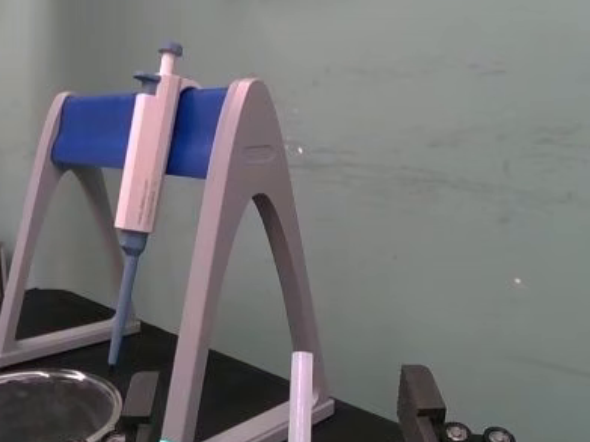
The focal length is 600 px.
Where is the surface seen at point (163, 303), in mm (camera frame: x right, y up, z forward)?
(-257, -161, 1156)

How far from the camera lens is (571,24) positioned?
2.016ft

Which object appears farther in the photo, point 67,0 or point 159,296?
point 67,0

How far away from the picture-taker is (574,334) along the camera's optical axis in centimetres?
66.1

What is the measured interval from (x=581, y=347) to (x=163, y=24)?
83.2 centimetres

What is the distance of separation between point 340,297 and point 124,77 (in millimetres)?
642

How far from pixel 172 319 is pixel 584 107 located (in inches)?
31.60

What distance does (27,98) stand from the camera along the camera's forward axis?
148.2 centimetres

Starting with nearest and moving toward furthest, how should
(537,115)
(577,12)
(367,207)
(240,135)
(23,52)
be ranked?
(240,135) < (577,12) < (537,115) < (367,207) < (23,52)

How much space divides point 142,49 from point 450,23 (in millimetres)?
637

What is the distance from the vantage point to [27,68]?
1460mm

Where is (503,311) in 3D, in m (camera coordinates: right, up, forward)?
(0.237, -0.103, 0.711)

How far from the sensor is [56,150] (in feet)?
1.92

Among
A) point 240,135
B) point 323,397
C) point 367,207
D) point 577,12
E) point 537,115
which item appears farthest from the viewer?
point 367,207

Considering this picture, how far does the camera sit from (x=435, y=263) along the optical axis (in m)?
0.76

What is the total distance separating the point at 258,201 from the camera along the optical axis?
0.44m

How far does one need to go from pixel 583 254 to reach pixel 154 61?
2.597 feet

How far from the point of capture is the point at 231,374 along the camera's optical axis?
58.7 cm

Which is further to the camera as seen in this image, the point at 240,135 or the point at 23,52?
the point at 23,52

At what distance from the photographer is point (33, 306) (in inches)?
30.56

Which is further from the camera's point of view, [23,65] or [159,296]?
[23,65]

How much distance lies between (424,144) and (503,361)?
0.886ft

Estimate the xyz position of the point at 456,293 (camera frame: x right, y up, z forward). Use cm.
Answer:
(19.4, -8.7, 74.5)
